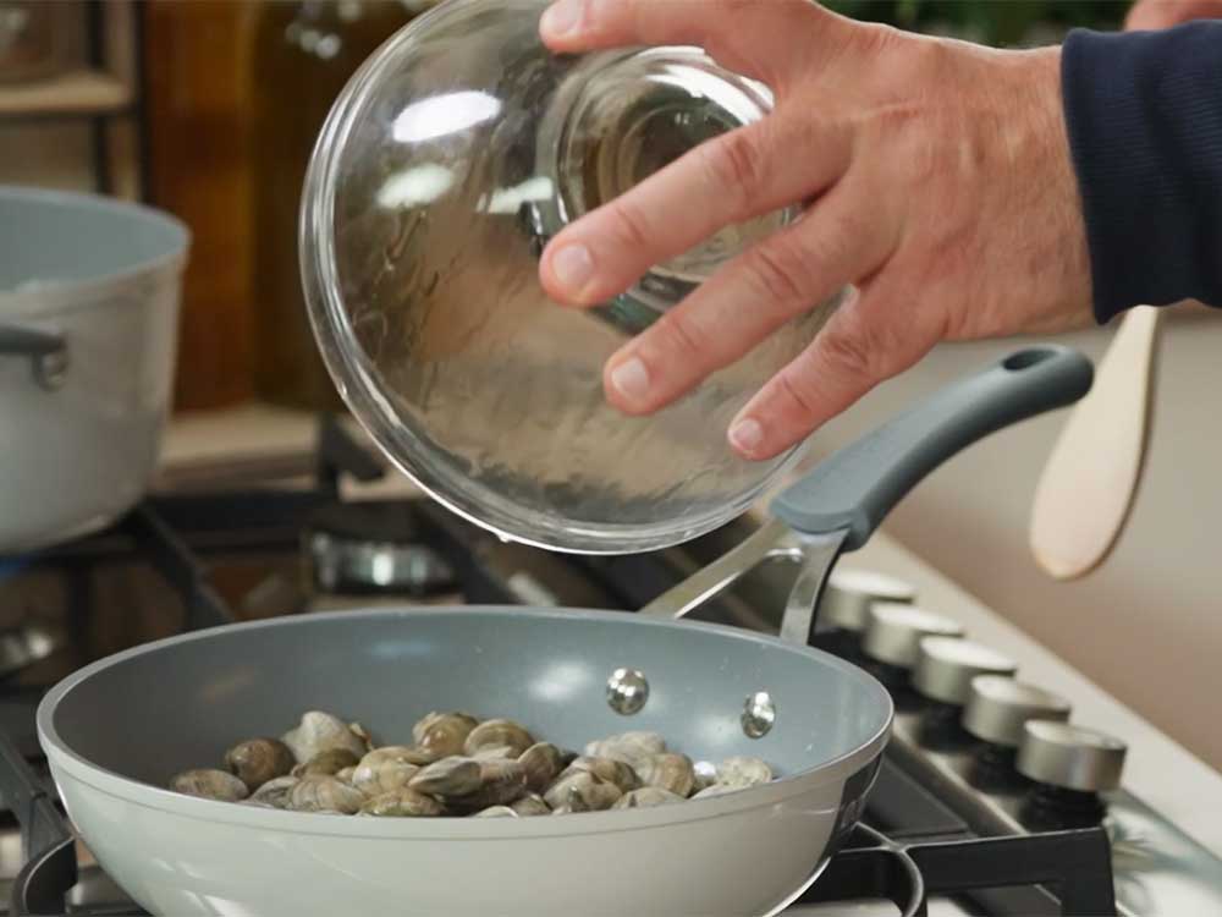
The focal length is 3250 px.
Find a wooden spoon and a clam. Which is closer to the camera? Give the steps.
Wooden spoon: pixel (1099, 455), depth ≈ 128.8 cm
Clam: pixel (402, 805), depth ≈ 94.2 cm
Comparison: 94.2 < 128.8
Closer: clam
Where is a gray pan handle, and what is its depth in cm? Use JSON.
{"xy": [928, 441], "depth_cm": 116.5}
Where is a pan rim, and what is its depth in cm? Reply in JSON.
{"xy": [457, 825], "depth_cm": 86.7}
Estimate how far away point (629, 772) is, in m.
1.00
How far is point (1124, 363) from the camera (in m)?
1.30
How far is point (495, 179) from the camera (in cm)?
102.8
